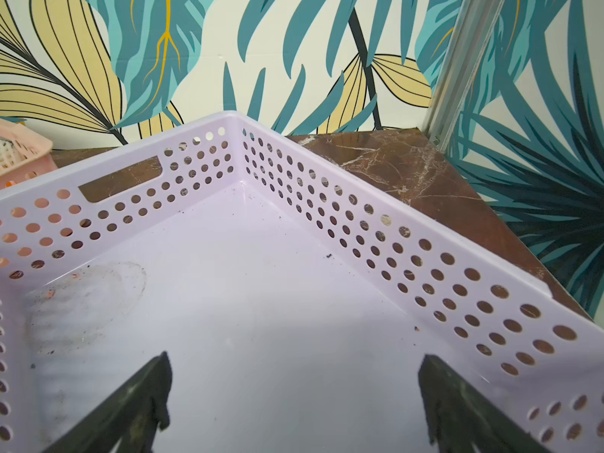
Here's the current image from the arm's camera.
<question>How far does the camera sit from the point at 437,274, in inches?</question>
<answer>7.0 inches</answer>
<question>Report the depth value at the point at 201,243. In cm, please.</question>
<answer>25.4 centimeters</answer>
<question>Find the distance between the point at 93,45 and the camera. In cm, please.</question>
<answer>32.9 centimeters</answer>
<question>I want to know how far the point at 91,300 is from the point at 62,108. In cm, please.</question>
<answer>33.5 centimeters</answer>
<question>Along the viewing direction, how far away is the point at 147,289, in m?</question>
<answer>0.219 meters</answer>
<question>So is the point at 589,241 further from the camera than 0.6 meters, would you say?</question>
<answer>no</answer>
